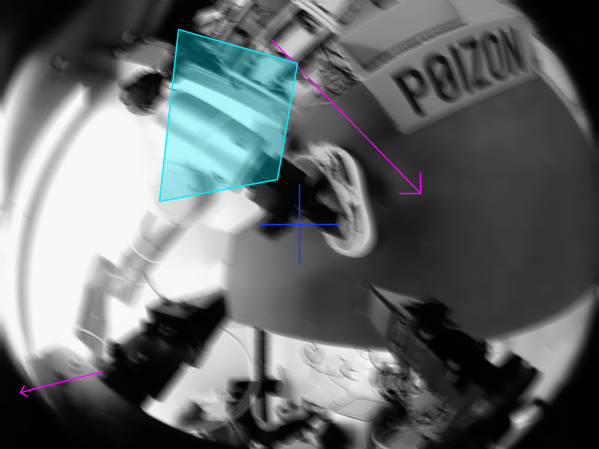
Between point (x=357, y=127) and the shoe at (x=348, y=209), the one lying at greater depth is point (x=357, y=127).
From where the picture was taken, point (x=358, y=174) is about 14.9 inches away.
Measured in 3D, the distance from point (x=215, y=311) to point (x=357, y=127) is 18.6 inches.
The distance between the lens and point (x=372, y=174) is 14.3 inches.
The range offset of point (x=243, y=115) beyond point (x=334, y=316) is 65.9 inches.
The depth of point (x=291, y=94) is 85.5 inches.
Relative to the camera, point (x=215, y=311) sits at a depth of 3.7 inches.
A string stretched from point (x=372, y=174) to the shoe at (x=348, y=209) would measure 4.3 inches.
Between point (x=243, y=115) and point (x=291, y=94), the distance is 27.8 inches.
